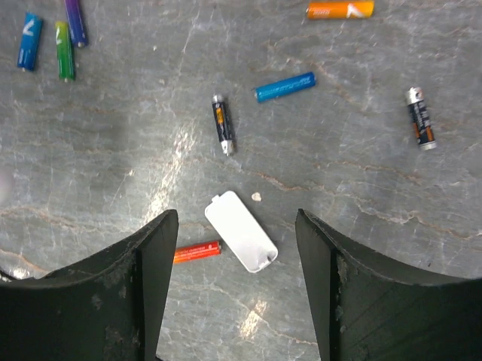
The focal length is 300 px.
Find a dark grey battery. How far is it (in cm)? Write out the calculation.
Position in the image: (416, 101)
Edges: (411, 87), (428, 149)
Apparent size = √((428 − 411)² + (149 − 87)²) = 64 px
True size ≈ 4.3 cm
Distance from the camera = focal length × true size / apparent size = 300 × 4.3 / 64 = 20.2 cm
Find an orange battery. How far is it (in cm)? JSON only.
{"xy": [360, 10], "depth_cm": 19.6}
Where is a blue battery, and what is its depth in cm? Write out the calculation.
Position in the image: (282, 88)
Edges: (255, 96), (314, 78)
Apparent size = √((314 − 255)² + (96 − 78)²) = 62 px
True size ≈ 4.2 cm
Distance from the camera = focal length × true size / apparent size = 300 × 4.2 / 62 = 20.3 cm
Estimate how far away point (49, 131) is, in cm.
23.4
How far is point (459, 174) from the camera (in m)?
0.20
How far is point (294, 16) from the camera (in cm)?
20.9
